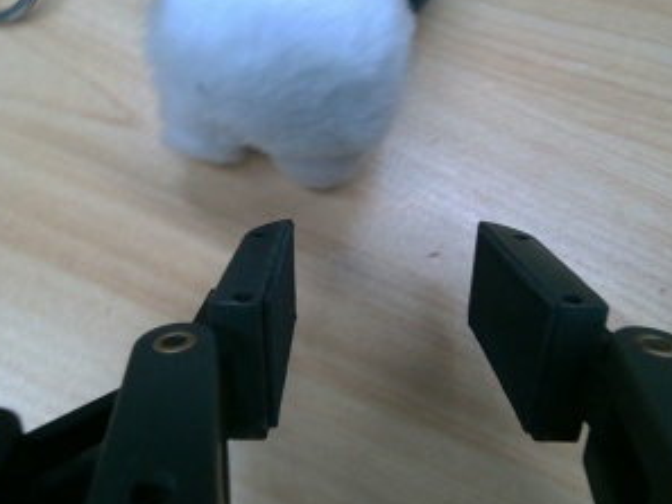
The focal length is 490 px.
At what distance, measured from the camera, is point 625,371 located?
0.064 metres

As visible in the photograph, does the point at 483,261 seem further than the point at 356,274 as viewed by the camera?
No

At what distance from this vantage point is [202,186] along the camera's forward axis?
12.5 centimetres

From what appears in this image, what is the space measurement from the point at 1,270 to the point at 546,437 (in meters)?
0.124

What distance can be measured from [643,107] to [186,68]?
121 mm

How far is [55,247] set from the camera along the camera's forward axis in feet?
0.396

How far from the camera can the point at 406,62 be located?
0.310ft

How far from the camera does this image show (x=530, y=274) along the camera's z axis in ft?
0.255

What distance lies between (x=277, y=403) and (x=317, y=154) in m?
0.050

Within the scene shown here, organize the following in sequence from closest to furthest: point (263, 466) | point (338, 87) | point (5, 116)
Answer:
point (338, 87)
point (263, 466)
point (5, 116)

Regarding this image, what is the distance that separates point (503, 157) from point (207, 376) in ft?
0.326

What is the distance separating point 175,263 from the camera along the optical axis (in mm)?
120

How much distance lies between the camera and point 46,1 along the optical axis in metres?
0.139

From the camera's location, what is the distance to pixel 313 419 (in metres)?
0.111

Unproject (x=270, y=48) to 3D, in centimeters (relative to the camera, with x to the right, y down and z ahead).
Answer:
(-1.1, -3.5, 8.3)

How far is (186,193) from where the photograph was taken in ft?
0.410

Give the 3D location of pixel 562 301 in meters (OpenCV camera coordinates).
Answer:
(0.033, 0.007, 0.071)

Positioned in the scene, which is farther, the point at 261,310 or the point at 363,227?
the point at 363,227

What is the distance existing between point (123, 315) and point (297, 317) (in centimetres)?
4.1

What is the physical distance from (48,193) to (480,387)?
0.381ft

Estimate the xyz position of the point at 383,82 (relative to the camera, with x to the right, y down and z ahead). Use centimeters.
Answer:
(0.9, -3.2, 9.1)

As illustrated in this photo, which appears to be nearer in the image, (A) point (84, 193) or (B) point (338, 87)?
(B) point (338, 87)

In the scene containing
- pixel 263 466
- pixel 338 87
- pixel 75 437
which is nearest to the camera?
pixel 75 437
